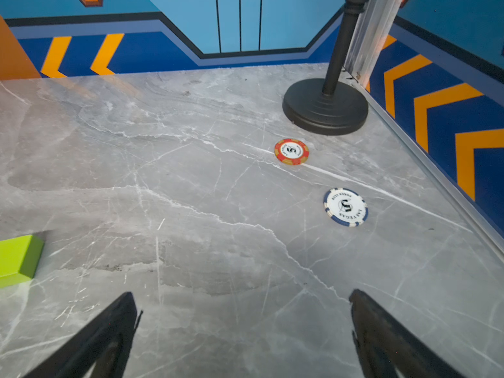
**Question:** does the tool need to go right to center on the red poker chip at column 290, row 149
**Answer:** Yes

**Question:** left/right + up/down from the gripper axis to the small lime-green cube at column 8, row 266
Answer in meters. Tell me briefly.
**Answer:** You'd move 0.177 m left and 0.038 m down.

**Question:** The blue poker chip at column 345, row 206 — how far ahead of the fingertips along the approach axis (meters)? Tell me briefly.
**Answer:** About 0.114 m, forward only.

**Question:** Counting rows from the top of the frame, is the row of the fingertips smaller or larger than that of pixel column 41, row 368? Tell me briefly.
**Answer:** The row number is smaller for the fingertips.

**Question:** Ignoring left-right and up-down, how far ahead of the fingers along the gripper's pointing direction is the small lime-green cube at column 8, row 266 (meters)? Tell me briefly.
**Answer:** 0.054 m or so.

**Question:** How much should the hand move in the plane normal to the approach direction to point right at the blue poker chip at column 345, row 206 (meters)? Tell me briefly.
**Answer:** You'd move 0.097 m right and 0.026 m down.

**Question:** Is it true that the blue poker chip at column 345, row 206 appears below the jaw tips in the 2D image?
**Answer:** No.

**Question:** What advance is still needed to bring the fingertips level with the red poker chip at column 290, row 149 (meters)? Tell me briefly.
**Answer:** Close to 0.186 m.

